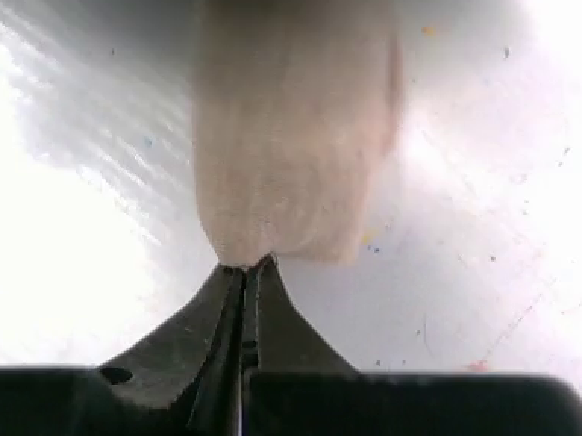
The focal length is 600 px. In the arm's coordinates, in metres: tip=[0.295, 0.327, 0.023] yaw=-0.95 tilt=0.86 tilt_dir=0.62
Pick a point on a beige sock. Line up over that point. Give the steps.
Beige sock: at (299, 61)
Going straight down, the gripper lands at: (251, 260)
Gap right in the picture ≈ 0.013 m
Gap up in the picture ≈ 0.055 m
Picture right, in the arm's axes = (cos(yaw), sin(yaw)) = (cos(-0.95), sin(-0.95)) = (0.582, -0.813)
Picture up, in the arm's axes = (-sin(yaw), cos(yaw)) = (0.813, 0.582)
Move = gap right * picture right + gap up * picture up = 0.013 * (0.582, -0.813) + 0.055 * (0.813, 0.582) = (0.052, 0.021) m
Goal = tip + move = (0.295, 0.327) + (0.052, 0.021) = (0.347, 0.348) m
Distance to move = sqrt(0.052^2 + 0.021^2) = 0.056 m
Lined up before the move (within 0.02 m)? 0.056 >= 0.02, so no
